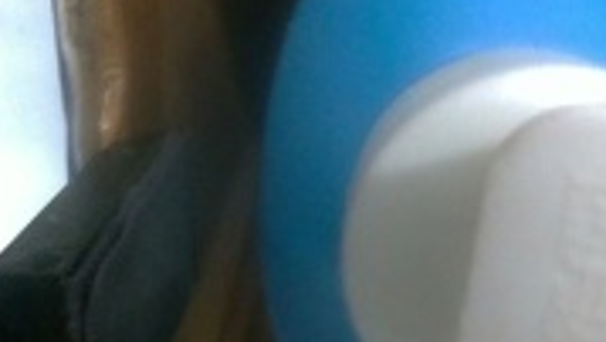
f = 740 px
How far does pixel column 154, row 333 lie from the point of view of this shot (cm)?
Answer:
approx. 8.2 centimeters
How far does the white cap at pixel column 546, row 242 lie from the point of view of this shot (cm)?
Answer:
approx. 5.1 centimeters
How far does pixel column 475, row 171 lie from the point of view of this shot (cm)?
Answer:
approx. 5.3 centimeters
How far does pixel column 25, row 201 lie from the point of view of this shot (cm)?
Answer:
approx. 28.2 centimeters
